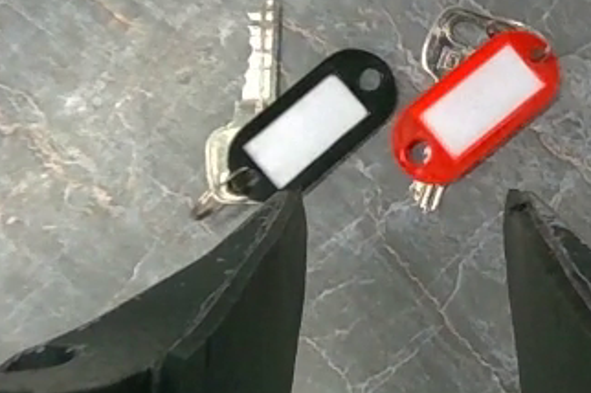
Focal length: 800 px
The width of the red key at column 494, row 92 is 0.022 m.
Looking through the camera, the silver key at column 263, row 78 is about 0.203 m away.
The physical length of the red key at column 494, row 92 comes to roughly 0.048 m.
